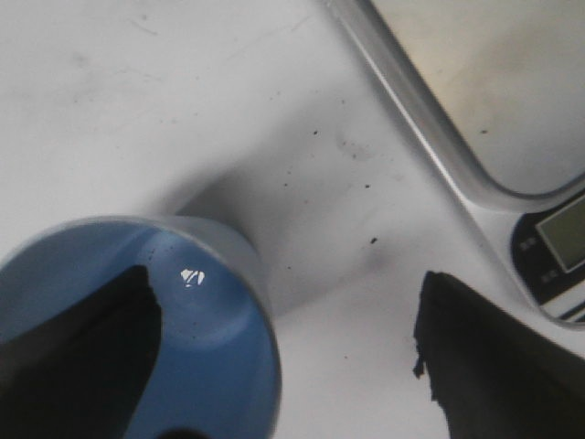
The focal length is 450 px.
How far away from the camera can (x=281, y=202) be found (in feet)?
0.606

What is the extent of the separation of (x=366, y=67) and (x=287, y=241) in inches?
3.07

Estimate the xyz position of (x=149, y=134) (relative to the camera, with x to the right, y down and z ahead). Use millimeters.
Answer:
(-59, -26, 184)

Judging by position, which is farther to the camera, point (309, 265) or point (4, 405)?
point (309, 265)

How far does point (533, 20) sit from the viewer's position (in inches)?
5.71

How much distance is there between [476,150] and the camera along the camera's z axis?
147 mm

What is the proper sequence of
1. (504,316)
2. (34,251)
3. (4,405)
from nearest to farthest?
(4,405)
(504,316)
(34,251)

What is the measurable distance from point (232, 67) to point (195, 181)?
0.049 metres

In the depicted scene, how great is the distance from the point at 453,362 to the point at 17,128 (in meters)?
0.183

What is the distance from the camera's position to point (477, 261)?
0.604 feet

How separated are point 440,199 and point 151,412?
0.131 m

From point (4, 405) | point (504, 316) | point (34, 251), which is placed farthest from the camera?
point (34, 251)

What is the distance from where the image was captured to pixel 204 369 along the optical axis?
6.69 inches

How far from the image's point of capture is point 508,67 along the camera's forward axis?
0.146 m

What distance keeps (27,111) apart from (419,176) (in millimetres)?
162

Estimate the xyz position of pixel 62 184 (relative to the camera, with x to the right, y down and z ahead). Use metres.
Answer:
(-0.095, -0.006, 0.186)

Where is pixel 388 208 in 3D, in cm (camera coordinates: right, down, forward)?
(3.9, 0.4, 18.4)

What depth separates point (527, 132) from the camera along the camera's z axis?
0.482 feet

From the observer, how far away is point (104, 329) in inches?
3.33

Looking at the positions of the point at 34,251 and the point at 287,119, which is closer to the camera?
the point at 34,251

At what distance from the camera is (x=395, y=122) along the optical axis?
0.183 m

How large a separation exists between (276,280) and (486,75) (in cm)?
10.9

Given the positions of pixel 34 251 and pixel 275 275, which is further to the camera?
pixel 275 275
